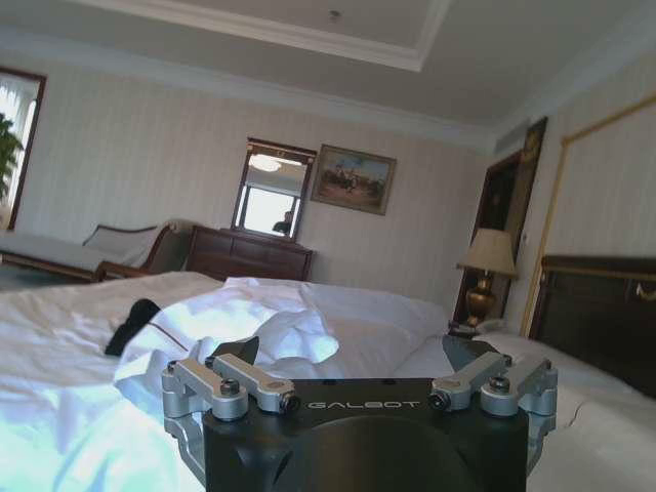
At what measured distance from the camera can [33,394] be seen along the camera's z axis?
0.652m

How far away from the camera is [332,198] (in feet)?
13.717

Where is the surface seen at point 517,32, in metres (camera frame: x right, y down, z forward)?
(1.146, -1.337, 2.456)

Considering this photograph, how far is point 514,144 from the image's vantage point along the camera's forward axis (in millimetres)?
3553

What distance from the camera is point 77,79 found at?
425.2 cm

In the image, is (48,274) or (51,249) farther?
(48,274)

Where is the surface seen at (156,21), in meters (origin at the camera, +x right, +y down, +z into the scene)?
(-1.431, -1.897, 3.313)

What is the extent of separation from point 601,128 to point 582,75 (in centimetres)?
56.9

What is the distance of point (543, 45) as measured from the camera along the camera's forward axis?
252.9cm

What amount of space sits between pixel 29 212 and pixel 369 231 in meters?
3.606

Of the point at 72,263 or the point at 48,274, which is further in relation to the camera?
the point at 48,274

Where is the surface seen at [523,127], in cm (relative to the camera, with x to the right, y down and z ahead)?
(163.7, -104.3, 340.6)

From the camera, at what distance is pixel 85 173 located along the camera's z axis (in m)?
4.246

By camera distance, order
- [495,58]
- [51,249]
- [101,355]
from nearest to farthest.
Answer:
[101,355] < [495,58] < [51,249]

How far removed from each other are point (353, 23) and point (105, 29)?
2.364 meters

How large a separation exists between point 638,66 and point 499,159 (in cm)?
179.0

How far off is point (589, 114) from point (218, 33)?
9.136 feet

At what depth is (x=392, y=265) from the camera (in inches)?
164.19

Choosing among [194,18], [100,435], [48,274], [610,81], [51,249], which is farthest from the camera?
[48,274]

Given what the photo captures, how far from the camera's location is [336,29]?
307.2cm

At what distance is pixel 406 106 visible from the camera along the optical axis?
395.8 centimetres

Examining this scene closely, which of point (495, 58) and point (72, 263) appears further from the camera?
point (72, 263)

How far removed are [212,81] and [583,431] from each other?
4.301m
